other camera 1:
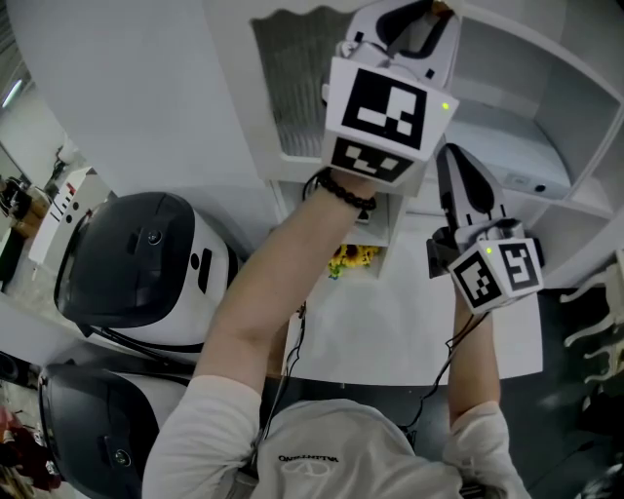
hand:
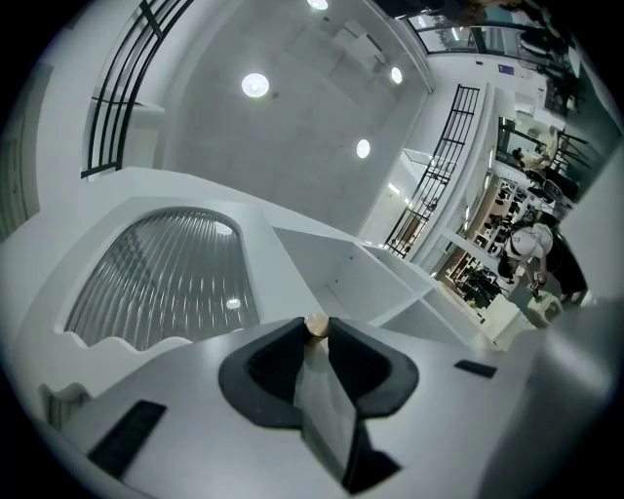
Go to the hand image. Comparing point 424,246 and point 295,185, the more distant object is point 295,185.
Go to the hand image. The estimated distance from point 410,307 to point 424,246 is 4.2 m.
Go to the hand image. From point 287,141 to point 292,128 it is 0.4 m.
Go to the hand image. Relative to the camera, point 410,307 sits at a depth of 0.4 m.
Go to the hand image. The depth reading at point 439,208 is 3.1 m.
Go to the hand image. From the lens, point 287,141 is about 3.7 m away.
